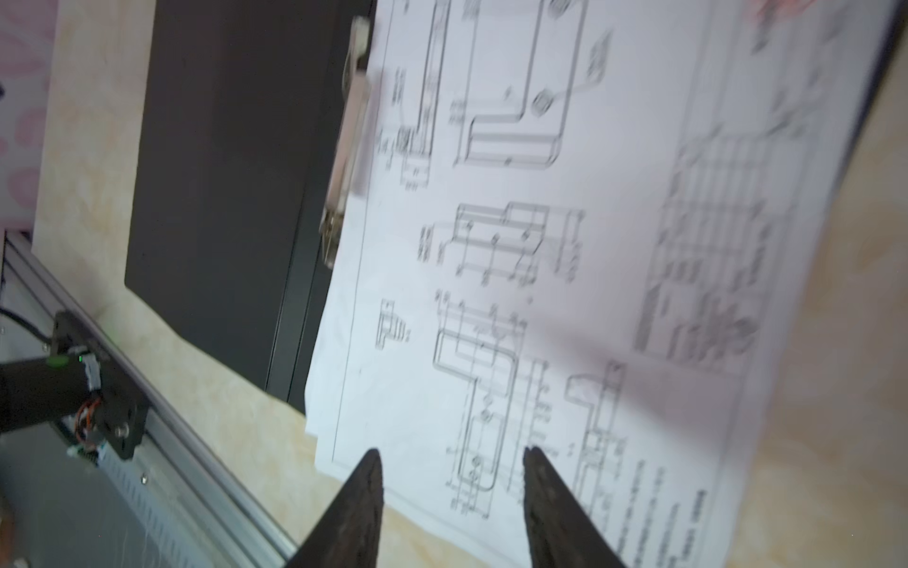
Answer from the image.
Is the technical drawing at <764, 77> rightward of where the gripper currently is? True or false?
true
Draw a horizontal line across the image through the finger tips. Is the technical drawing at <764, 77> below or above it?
above
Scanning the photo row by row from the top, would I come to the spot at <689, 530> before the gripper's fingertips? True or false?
false
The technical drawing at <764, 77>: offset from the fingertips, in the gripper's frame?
11.7 cm to the right; 9.9 cm up; 7.5 cm forward
